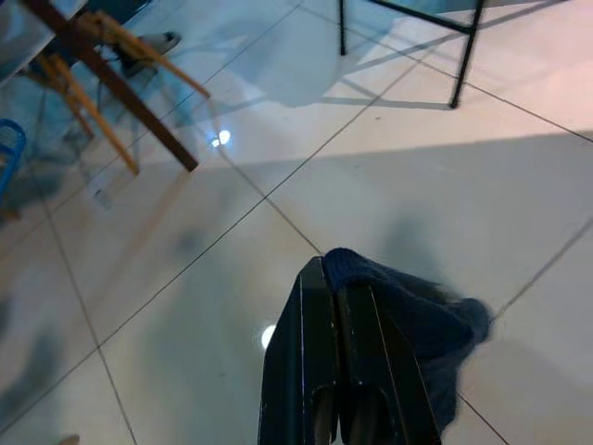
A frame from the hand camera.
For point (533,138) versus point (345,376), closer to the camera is point (345,376).
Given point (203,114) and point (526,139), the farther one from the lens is point (203,114).
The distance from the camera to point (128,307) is 943 mm.
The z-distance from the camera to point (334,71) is 1106 mm.
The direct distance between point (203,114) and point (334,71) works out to 432 mm.
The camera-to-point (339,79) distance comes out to 1084 mm.
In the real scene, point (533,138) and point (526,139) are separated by 12 mm, point to point.
